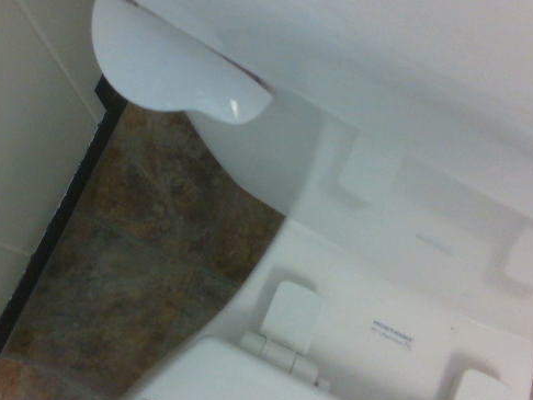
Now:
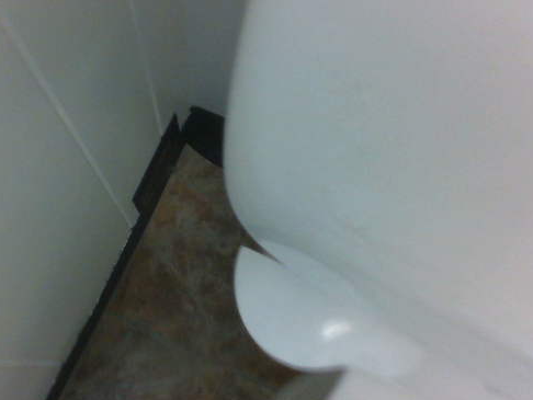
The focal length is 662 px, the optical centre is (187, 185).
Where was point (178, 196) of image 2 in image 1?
hidden
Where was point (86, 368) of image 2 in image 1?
[59, 267]
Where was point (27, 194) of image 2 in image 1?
out of view
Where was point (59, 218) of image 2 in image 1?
[11, 93]
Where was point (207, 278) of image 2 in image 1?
[178, 182]
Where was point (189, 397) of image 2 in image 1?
[158, 293]
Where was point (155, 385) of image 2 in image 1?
[126, 282]
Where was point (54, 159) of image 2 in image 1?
out of view
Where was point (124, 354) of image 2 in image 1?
[96, 253]
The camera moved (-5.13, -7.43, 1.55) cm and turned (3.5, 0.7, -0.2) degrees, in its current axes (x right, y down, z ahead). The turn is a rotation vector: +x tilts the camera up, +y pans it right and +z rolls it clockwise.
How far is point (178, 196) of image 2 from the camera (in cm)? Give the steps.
Same point in image 1: hidden, so can't triangulate
Depth ~ 92.4 cm
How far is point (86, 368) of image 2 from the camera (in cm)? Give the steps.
Same point in image 1: (59, 267)
Lens distortion: small
Without the rotation = (59, 267) rotated by (-3.5, -0.7, 0.2) degrees = (49, 308)
Disparity in y = 308 - 368 = -60 px
Pixels from centre = 308 - 185 = 123 px
Depth = (focal length * move down - pixels from centre * move ahead) / disparity = (662 * (-7.43) - 123 * 1.55) / (-60) = (-4918.66 - 190.65) / (-60) = -5109.31 / (-60) = 85.2 cm
